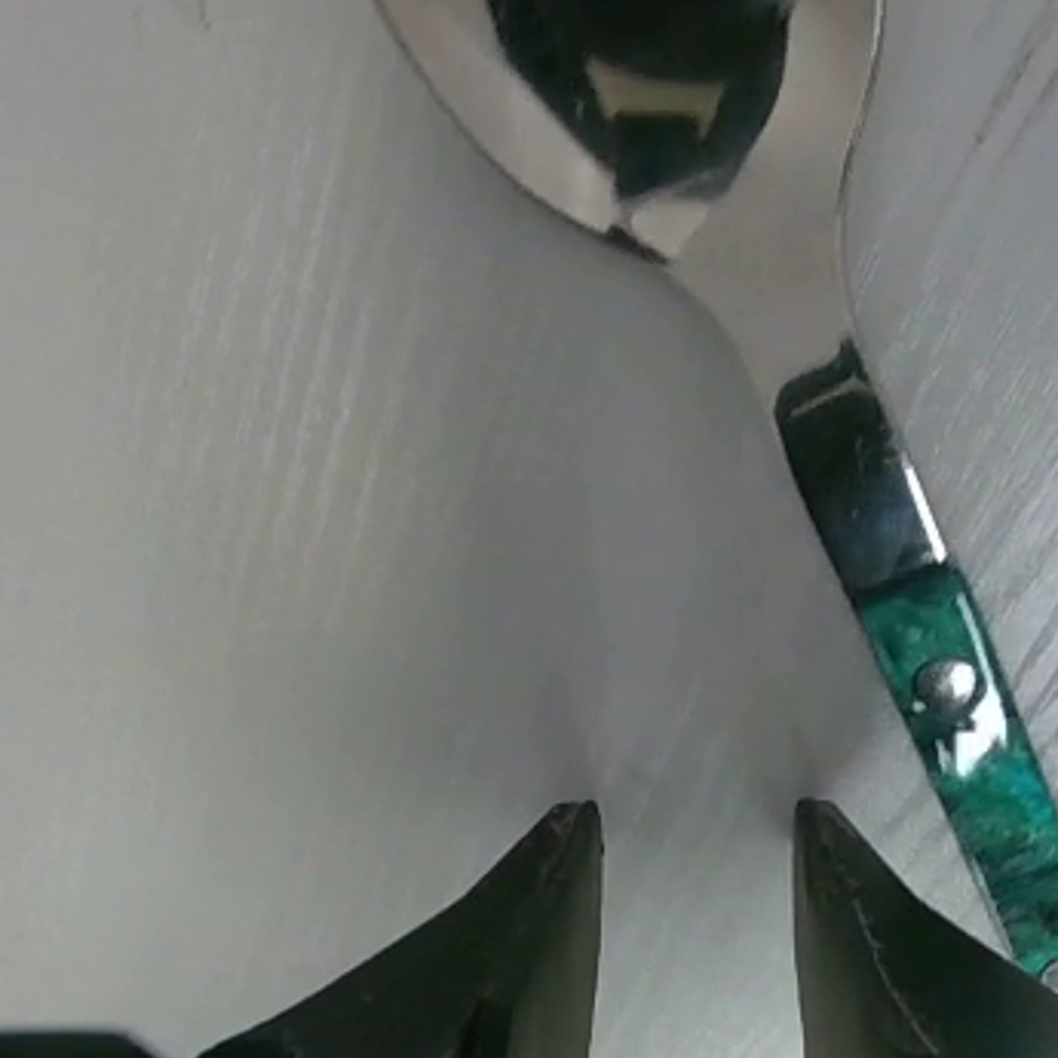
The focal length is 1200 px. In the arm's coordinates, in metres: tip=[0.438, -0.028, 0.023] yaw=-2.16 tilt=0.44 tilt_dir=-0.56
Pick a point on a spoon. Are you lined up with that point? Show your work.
Spoon: pixel (663, 87)
Where the gripper would land: (692, 820)
Gap right in the image ≈ -0.001 m
Gap up in the image ≈ 0.083 m
Image right, in the arm's axes = (cos(yaw), sin(yaw)) = (cos(-2.16), sin(-2.16)) = (-0.556, -0.831)
Image up, in the arm's axes = (-sin(yaw), cos(yaw)) = (0.831, -0.556)
Move = gap right · image right + gap up · image up = -0.001 · (-0.556, -0.831) + 0.083 · (0.831, -0.556) = (0.070, -0.045) m
Target = tip + move = (0.438, -0.028) + (0.070, -0.045) = (0.508, -0.073) m
Distance to move = √(0.070² + (-0.045)²) = 0.083 m
Lined up (within 0.02 m)? 0.083 ≥ 0.02, so no
